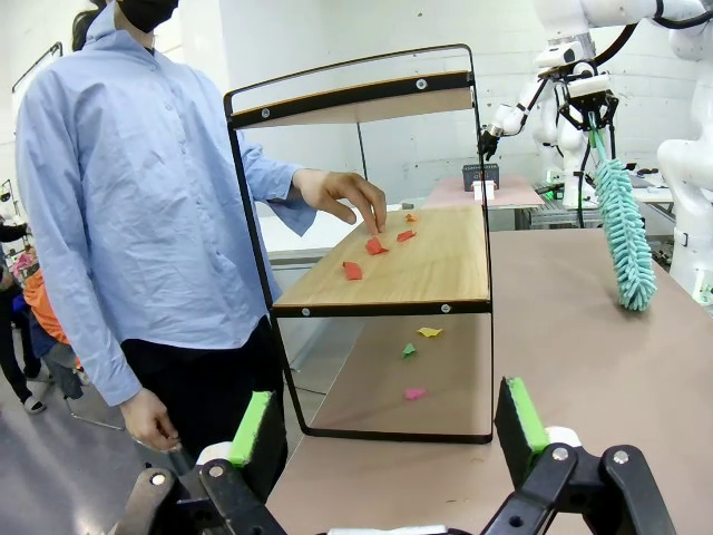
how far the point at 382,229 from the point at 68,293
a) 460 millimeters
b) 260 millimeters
a
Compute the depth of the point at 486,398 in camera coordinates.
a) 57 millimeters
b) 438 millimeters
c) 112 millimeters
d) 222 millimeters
b
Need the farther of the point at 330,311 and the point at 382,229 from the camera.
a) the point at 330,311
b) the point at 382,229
b
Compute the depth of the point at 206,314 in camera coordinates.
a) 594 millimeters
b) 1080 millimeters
a
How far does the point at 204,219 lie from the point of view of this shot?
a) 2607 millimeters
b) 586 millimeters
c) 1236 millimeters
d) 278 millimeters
b
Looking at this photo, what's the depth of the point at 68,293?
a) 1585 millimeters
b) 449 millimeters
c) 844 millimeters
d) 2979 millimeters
b
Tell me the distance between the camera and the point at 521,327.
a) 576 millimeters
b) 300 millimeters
a
